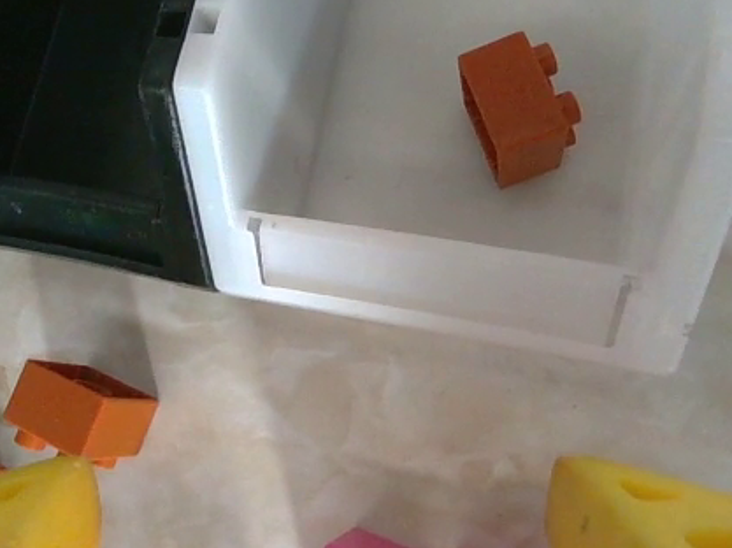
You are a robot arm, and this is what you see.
- Would the black bin near (x=0, y=41) be right of centre in a horizontally flipped copy of this image?
= yes
- Which half of the photo would a careless crop have to discard to lose the black bin near (x=0, y=41), left or right?
= left
